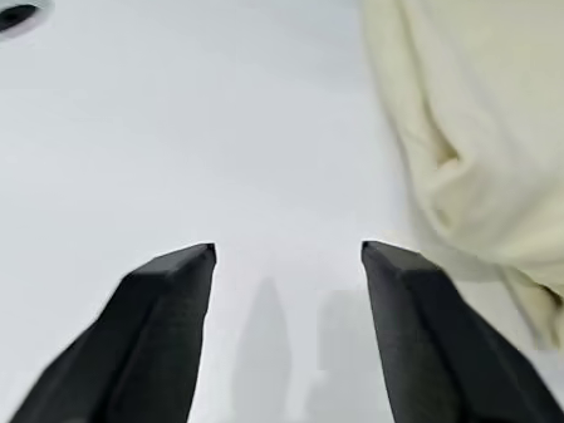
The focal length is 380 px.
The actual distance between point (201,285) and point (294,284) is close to 6.8 centimeters.
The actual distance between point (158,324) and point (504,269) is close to 12.8 centimeters.
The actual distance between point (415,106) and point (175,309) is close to 15.9 centimeters.
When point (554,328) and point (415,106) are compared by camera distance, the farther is point (415,106).
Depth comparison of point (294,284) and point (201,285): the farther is point (294,284).
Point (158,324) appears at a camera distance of 6.6 centimeters.
